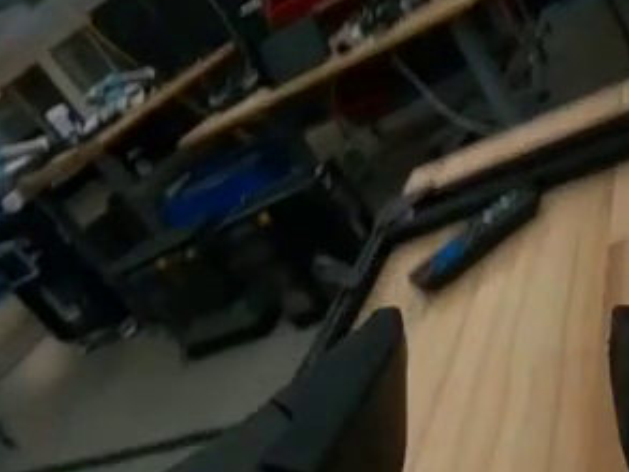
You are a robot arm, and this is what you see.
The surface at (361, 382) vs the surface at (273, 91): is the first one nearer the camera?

Yep.

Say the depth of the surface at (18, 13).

5.45 meters.

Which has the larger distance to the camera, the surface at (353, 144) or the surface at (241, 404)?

The surface at (353, 144).

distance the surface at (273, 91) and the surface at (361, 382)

3.09 meters.

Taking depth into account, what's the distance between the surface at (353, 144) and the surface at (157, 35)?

1.75 meters.

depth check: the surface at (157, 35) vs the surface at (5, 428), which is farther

The surface at (157, 35).

